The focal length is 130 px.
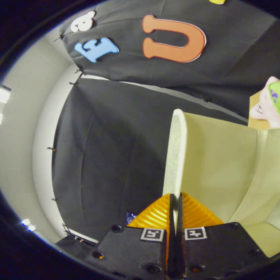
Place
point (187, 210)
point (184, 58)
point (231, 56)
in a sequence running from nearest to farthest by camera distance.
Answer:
point (187, 210)
point (231, 56)
point (184, 58)

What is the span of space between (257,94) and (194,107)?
419 millimetres

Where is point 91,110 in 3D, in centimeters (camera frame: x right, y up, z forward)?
(-38.8, 25.2, 89.7)

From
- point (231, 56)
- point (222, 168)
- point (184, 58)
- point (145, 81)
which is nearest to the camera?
point (222, 168)

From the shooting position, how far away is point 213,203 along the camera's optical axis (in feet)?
0.457

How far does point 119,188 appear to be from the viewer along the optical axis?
0.840 m

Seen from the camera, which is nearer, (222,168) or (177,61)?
(222,168)

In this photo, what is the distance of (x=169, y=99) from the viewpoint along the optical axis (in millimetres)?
770

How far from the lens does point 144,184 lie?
802 mm

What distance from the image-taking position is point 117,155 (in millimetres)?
845

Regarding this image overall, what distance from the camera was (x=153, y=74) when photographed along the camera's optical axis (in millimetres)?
681

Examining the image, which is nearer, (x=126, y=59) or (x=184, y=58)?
(x=184, y=58)

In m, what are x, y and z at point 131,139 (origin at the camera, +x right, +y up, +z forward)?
(-0.056, 0.002, 0.826)

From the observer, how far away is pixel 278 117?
0.170m

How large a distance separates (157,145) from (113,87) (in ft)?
1.975

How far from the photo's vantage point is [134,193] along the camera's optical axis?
0.816 metres

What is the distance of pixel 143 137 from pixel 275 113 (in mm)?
721

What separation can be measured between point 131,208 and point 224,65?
1.167 metres

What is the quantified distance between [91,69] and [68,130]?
1.962 feet

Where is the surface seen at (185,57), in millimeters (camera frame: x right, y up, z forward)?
(180, 454, 441)

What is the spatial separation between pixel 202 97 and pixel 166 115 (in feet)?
0.912

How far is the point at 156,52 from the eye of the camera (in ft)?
1.594

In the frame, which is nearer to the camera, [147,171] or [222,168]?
[222,168]
